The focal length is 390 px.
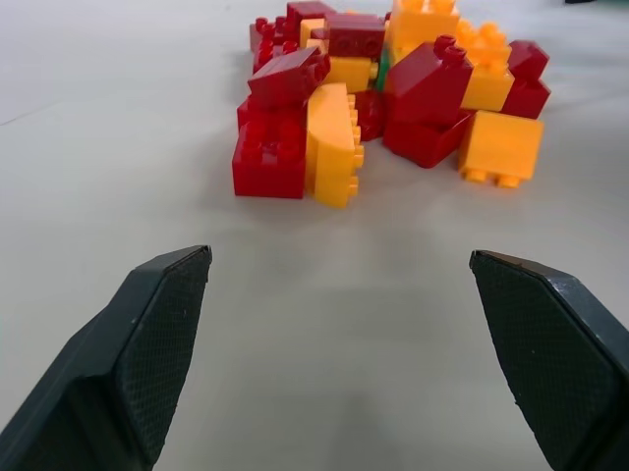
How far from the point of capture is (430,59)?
174 mm

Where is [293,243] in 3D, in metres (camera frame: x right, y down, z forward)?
(-0.008, 0.003, 0.153)

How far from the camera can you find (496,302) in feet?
0.290

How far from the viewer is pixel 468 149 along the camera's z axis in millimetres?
187

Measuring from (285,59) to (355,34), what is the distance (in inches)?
1.72

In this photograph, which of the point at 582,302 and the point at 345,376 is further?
the point at 345,376

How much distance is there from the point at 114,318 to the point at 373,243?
0.354 feet

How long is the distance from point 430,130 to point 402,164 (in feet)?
0.075

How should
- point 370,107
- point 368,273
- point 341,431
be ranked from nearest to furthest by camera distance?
point 341,431 < point 368,273 < point 370,107

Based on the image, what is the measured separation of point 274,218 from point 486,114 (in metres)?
0.113

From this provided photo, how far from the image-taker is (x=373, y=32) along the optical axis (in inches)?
7.81

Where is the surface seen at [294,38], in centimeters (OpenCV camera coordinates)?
(-1.2, -12.3, 23.8)

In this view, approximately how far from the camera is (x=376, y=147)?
0.687ft

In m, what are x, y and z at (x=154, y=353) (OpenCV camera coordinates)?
(-0.028, 0.020, 0.067)

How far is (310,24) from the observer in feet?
0.732

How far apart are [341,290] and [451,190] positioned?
0.084 metres

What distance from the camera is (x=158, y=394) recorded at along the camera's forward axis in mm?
69

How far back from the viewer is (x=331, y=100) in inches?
7.19

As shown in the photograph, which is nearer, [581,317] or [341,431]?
[581,317]

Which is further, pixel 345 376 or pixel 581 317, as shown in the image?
pixel 345 376

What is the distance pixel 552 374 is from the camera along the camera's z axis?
0.070m

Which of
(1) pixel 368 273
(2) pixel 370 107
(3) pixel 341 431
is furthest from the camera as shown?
(2) pixel 370 107

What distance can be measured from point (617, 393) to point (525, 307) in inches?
0.90
